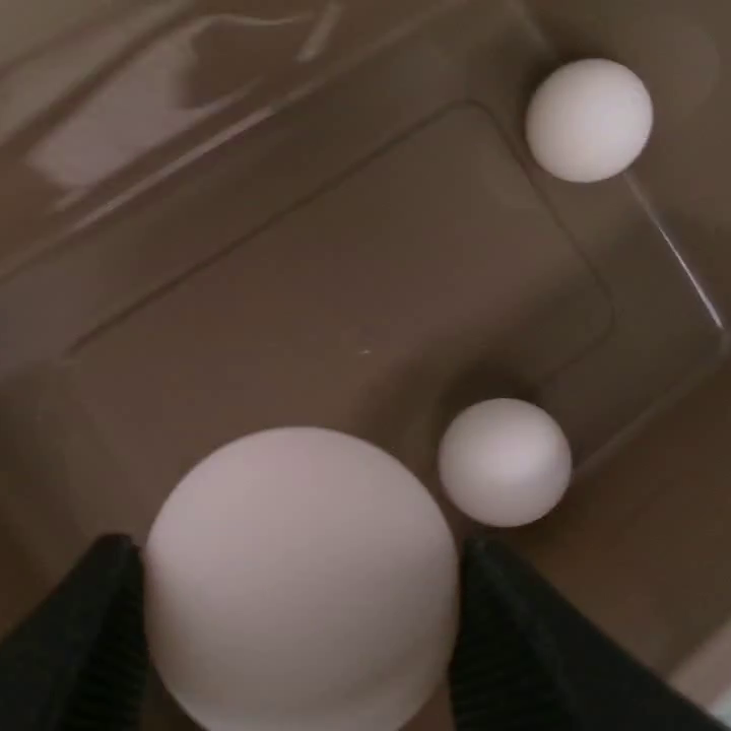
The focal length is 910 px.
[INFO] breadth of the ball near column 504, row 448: 0.041 metres
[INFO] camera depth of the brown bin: 0.295 metres
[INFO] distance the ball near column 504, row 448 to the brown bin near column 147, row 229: 0.131 metres
